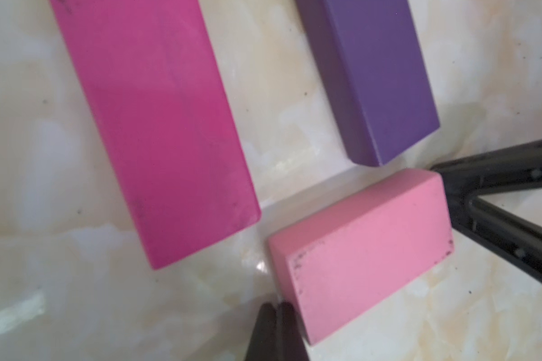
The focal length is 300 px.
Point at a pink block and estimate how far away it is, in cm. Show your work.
Location: (129, 18)
Opposite edges: (99, 129), (221, 84)
Size in pixels = sqrt((221 - 99)^2 + (129 - 84)^2) = 130 px
Actual size: about 2.7 cm
Depth = focal length * actual size / size in pixels = 300 * 2.7 / 130 = 6.2 cm
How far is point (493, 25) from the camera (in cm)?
12.6
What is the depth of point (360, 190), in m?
0.106
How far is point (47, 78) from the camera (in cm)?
7.1
